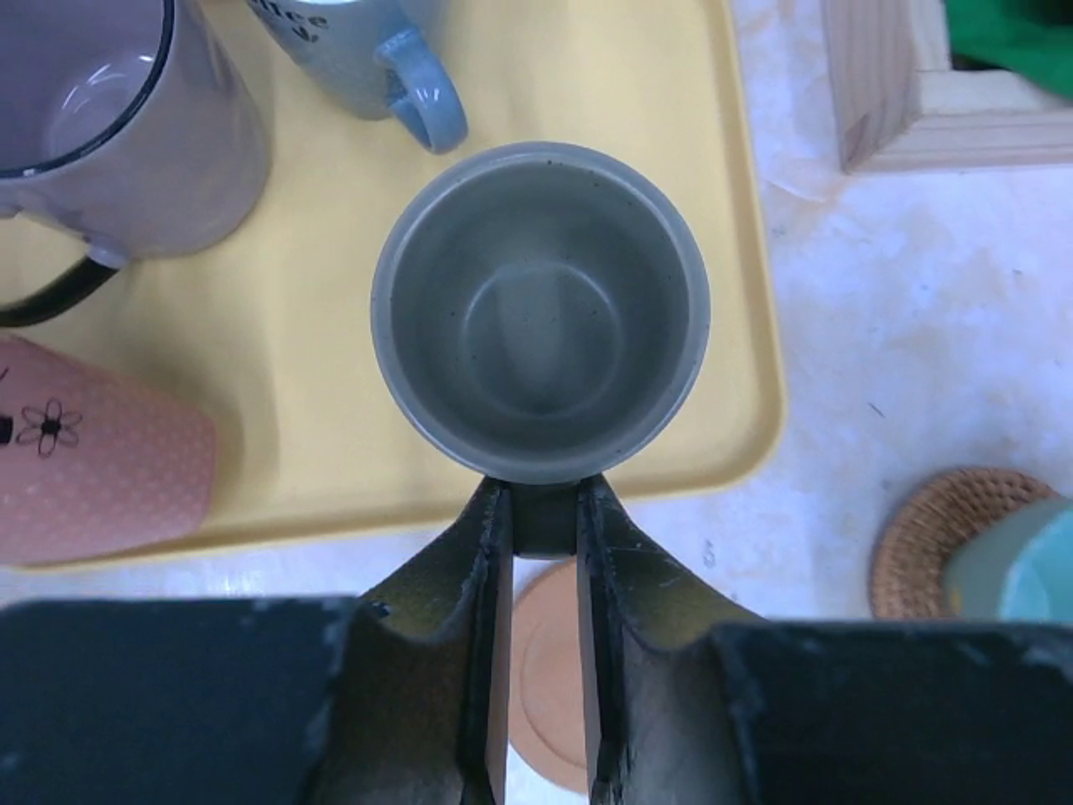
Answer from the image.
Question: With the grey cup located at (537, 311) as the goal, is the required motion of the pink cup located at (93, 470) to the left or to the right in the image?
(1) right (2) left
Answer: 1

Question: To end up at the pink cup located at (93, 470), should the yellow tray located at (302, 386) be nudged left or right?
(1) left (2) right
Answer: 1

Question: quick one: does the blue handle move right or left to get to the pink cup located at (93, 470)?
(1) left (2) right
Answer: 1

Question: Is the grey cup located at (537, 311) closer to the camera than the yellow tray located at (302, 386)? Select closer if so, farther if not.
(1) farther (2) closer
Answer: 2

Question: Would a 160 mm gap between the fingers be wide enough for the grey cup located at (537, 311)?
(1) Yes (2) No
Answer: 1

Question: Within the camera frame, is the blue handle situated up or down from the pink cup located at (93, 470)?
(1) down (2) up
Answer: 2

